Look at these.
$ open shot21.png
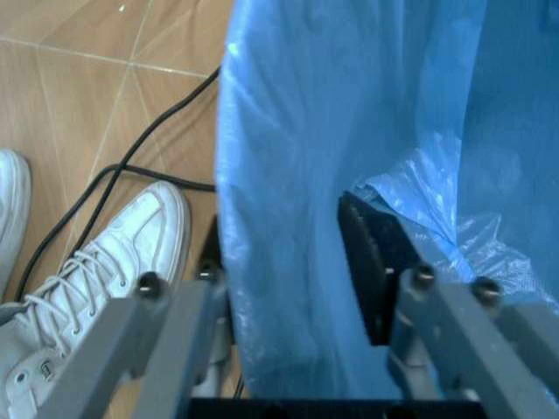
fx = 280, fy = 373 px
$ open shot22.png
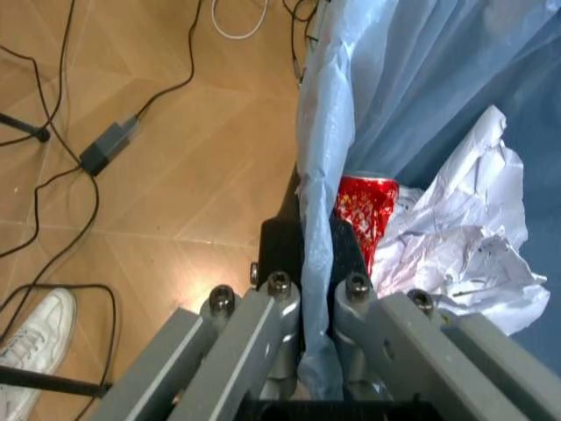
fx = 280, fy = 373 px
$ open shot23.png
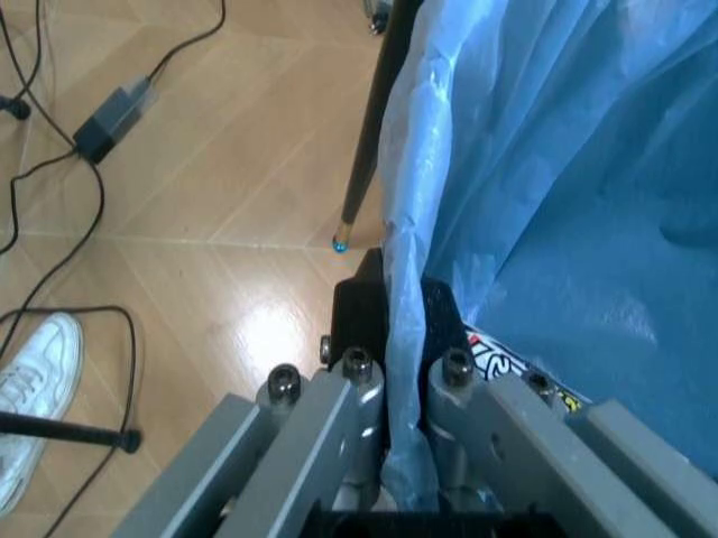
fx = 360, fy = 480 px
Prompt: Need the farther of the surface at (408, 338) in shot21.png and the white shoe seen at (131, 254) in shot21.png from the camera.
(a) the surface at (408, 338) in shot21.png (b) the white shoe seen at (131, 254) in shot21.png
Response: b

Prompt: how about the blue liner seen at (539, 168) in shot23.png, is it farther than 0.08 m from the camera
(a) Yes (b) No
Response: a

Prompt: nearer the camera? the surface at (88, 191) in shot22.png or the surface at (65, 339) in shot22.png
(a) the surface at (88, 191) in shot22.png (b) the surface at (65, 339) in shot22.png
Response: b

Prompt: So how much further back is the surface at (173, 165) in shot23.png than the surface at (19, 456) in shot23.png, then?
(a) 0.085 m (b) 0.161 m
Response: b

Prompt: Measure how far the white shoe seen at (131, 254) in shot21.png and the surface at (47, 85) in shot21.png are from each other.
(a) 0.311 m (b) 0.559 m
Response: a

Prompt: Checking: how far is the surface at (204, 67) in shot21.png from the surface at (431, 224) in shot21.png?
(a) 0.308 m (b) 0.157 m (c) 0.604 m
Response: a

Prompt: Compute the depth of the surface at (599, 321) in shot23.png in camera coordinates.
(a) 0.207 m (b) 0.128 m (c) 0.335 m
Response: a

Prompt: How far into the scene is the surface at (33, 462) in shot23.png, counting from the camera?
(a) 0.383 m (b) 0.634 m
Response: b

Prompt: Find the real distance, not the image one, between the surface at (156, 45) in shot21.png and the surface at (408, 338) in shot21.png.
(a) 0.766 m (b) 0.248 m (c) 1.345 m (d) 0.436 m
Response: d

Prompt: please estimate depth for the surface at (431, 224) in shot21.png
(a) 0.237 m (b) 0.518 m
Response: a

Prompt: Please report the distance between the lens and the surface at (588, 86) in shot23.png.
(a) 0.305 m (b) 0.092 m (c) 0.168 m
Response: c

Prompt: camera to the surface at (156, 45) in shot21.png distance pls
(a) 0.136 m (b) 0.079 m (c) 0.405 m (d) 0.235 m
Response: c

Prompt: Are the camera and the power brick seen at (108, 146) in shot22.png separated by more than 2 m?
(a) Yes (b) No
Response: b

